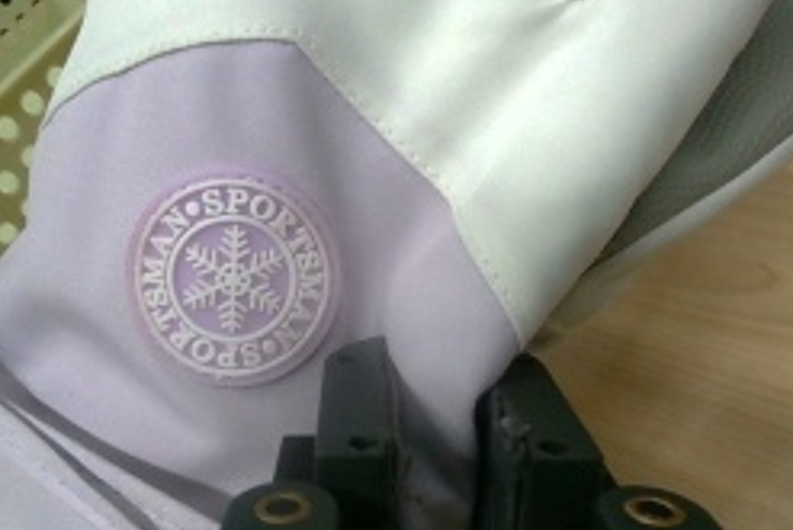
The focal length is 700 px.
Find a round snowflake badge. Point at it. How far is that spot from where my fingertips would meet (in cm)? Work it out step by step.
Where the fingertips would meet: at (413, 409), depth ≈ 11.2 cm
Round snowflake badge: at (232, 277), depth ≈ 9.1 cm
Forward = object depth - fingertip depth = 9.1 - 11.2 = -2.1 cm
Right of the fingertips ≈ -2.5 cm
Down from the fingertips ≈ -1.8 cm
Total distance = sqrt(forward^2 + right^2 + down^2) = sqrt((-2.1)^2 + (-2.5)^2 + (-1.8)^2) = 3.7 cm
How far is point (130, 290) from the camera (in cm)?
9.3
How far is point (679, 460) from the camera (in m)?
0.193
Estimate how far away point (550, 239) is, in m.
0.087
